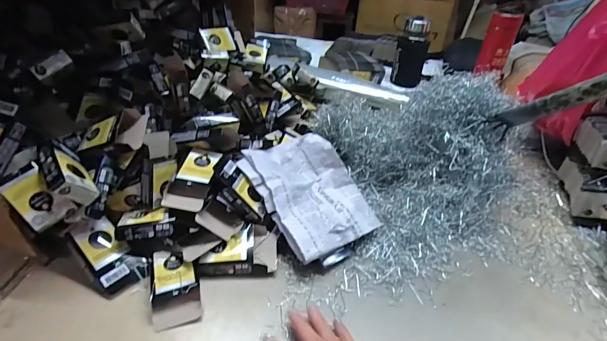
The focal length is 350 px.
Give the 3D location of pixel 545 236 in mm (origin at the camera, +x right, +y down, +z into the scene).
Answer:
(383, 104, 554)

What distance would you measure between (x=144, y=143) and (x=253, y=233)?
0.184m

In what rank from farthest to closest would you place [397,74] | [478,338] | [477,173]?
[397,74] > [477,173] > [478,338]

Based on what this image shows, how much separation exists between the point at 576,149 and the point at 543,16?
212.4 centimetres

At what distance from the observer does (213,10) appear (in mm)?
742

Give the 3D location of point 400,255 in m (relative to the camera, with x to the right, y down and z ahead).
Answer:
(0.137, 0.121, 0.494)

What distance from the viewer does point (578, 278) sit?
490mm

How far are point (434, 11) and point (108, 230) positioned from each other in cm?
229.5

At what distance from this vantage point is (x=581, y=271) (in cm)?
49.9

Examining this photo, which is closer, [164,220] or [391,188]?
[164,220]

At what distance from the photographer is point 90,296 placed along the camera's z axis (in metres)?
0.417

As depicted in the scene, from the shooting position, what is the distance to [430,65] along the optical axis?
1118 mm

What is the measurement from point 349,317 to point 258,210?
0.594 feet

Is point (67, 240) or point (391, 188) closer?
point (67, 240)

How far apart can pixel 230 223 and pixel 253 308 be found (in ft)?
0.372

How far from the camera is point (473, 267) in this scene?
1.624ft

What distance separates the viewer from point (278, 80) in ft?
2.362

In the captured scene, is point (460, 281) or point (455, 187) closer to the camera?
point (460, 281)

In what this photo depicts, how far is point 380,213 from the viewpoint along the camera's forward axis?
55.2 cm

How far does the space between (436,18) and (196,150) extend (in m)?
2.190

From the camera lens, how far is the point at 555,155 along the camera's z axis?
0.691 metres

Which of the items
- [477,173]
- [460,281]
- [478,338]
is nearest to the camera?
[478,338]

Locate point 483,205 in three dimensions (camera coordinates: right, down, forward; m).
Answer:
(0.280, 0.054, 0.546)
